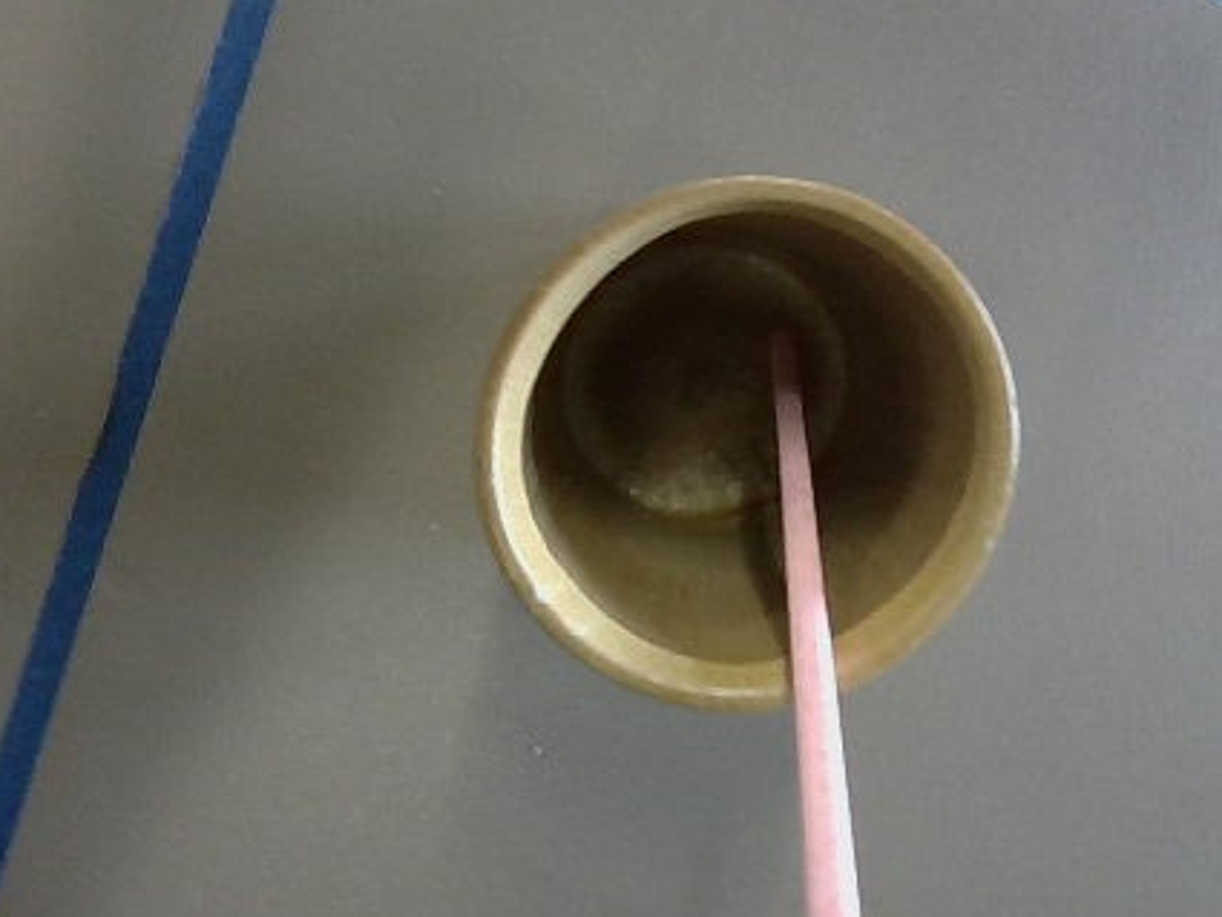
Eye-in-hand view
Width-wise, the brown cup @ x=628, y=475 comes in at 89 mm.
Checking the brown cup @ x=628, y=475 against the thin pink chopstick @ x=832, y=906, the farther from the camera turns out to be the brown cup.
In the real scene, the brown cup @ x=628, y=475 and the thin pink chopstick @ x=832, y=906 are separated by 152 mm, point to point.
